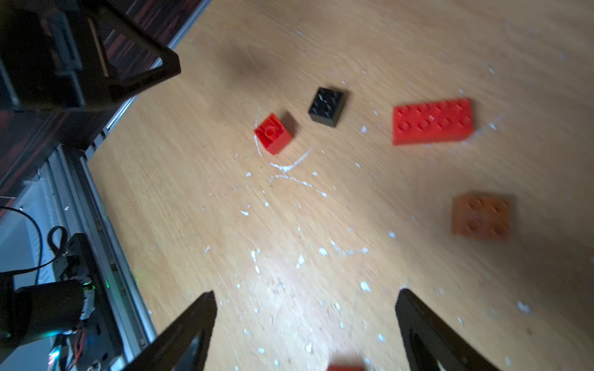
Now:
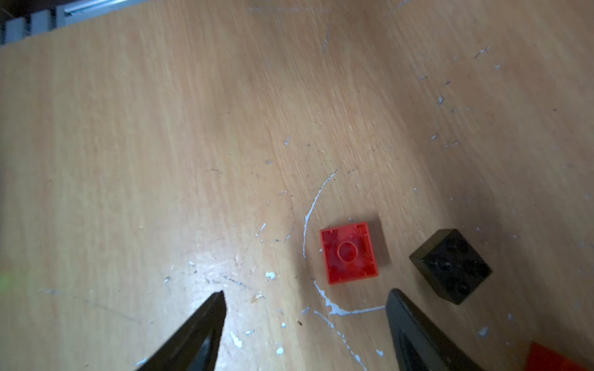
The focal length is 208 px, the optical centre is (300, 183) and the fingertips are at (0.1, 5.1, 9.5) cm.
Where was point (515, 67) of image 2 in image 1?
out of view
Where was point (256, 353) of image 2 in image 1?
[256, 212]
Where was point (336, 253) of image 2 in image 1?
[266, 136]
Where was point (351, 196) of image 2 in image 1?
[271, 111]
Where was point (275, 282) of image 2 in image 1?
[252, 175]
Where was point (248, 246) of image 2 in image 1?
[233, 168]
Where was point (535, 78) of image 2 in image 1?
out of view
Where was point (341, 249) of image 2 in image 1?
[267, 132]
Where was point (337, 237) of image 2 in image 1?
[263, 128]
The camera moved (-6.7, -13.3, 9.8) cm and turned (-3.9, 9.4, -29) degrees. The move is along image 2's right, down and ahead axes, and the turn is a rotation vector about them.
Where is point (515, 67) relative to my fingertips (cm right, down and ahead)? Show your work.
In image 1: out of view, so can't triangulate
Depth ~ 18.4 cm
Right of the camera ~ 19.1 cm
Down from the camera ~ -9.6 cm
From the fingertips = (right, down, depth) - fingertips = (19.1, -9.6, 18.4) - (0.1, 5.1, 9.5) = (19.0, -14.7, 8.9) cm
Is that point where the fingertips would close? no
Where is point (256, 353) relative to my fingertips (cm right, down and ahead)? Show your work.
In image 1: (256, 212)
Lens distortion: small
Without the rotation = (256, 212) rotated by (3.9, -9.4, 29) degrees = (215, 165)
Parallax in y = 165 - 353 = -188 px
Pixels from centre = 165 - 183 = -18 px
Depth = (focal length * move down - pixels from centre * move ahead) / parallax = (208 * (-13.3) - (-18) * 9.8) / (-188) = (-2766.4 - (-176.4)) / (-188) = -2590 / (-188) = 13.8 cm
Right of the camera ~ -2.9 cm
Down from the camera ~ 10.5 cm
From the fingertips = (right, down, depth) - fingertips = (-2.9, 10.5, 13.8) - (0.1, 5.1, 9.5) = (-3.0, 5.4, 4.3) cm
Is that point where the fingertips would close? no
